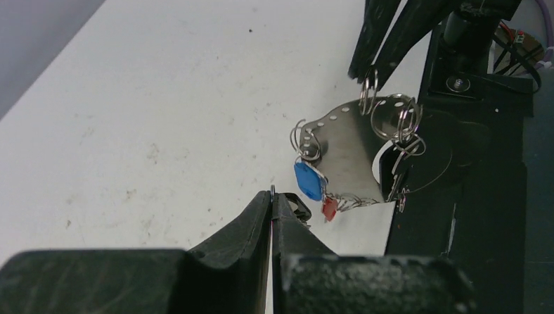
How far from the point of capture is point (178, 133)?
1.555 feet

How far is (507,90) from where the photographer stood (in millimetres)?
398

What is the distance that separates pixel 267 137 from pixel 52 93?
17.60 inches

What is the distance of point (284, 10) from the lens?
1.867ft

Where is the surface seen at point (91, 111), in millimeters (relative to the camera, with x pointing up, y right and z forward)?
(79, -326, 537)

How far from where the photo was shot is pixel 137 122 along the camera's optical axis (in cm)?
50.2

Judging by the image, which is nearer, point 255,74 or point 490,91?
point 490,91

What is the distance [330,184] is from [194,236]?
252 millimetres

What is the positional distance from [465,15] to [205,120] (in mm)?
382

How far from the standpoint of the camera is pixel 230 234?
0.296 ft

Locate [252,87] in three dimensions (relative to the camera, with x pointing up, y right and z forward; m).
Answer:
(0.111, -0.039, 0.491)

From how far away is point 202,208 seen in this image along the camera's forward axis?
404mm

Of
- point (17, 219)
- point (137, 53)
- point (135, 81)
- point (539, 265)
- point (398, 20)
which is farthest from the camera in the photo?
point (137, 53)

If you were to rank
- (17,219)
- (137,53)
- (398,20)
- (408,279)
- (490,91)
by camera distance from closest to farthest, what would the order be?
1. (408,279)
2. (398,20)
3. (490,91)
4. (17,219)
5. (137,53)

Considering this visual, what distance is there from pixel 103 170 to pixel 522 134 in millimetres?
579

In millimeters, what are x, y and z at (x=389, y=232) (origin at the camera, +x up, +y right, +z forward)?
(-86, 129, 343)

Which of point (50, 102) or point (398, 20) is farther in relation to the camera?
point (50, 102)

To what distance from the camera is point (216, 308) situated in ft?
0.17

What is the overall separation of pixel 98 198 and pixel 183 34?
1.113ft

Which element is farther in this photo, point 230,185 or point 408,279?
point 230,185

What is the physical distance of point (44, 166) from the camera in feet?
1.62

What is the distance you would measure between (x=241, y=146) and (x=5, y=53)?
0.53 meters

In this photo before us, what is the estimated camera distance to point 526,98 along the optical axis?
38.9cm
